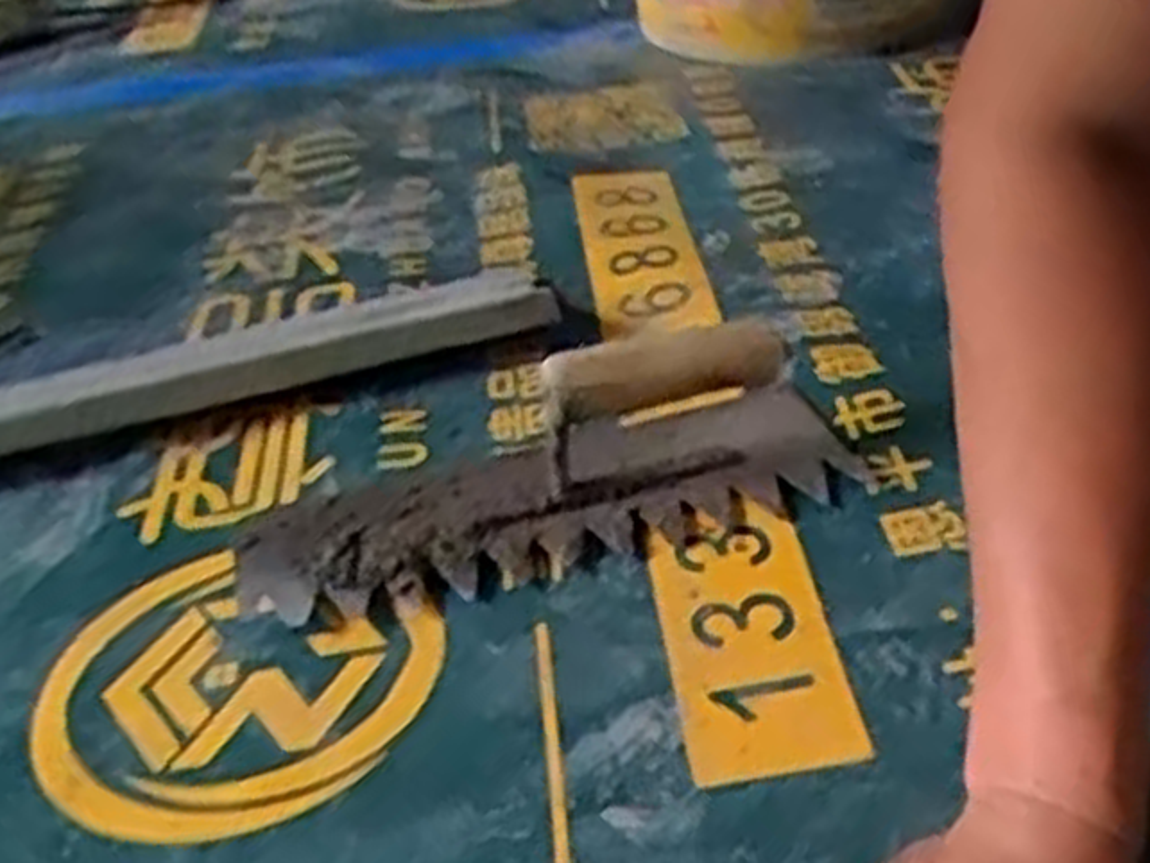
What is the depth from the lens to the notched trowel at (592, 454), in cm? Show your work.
Edge pixels: (236, 572), (818, 410)
Actual span across the line of sight ≈ 27.0 cm
Span in the image = √((818 - 236)² + (572 - 410)²) = 604 px
Focal length ≈ 1420 px
Distance = focal length × actual span / span in the image = 1420 × 27.0 / 604 = 63.5 cm
